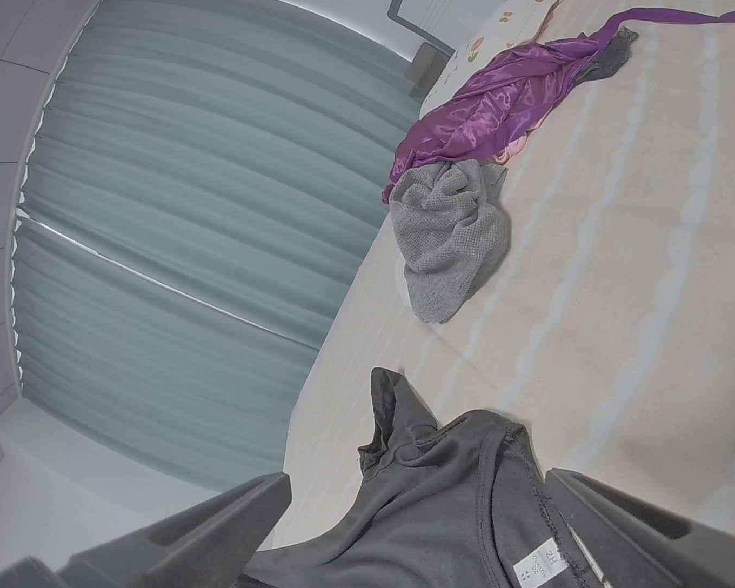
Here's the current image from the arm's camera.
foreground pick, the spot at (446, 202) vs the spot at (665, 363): the spot at (665, 363)
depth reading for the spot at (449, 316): 320 mm
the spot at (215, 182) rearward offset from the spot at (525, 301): 1178 mm
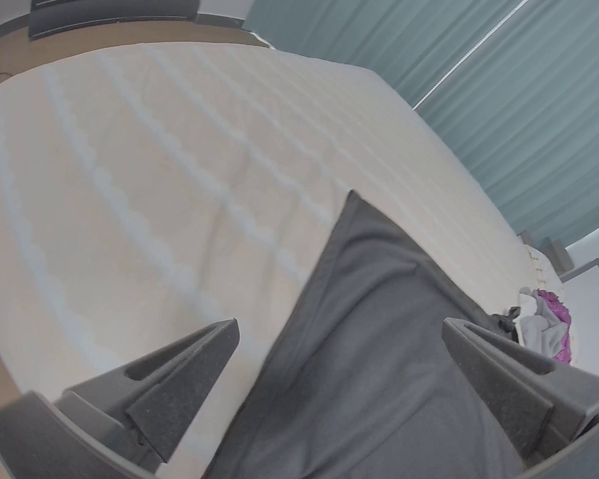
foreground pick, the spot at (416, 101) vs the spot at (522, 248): the spot at (522, 248)
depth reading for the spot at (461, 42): 777 mm
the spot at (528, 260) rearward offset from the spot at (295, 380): 709 mm
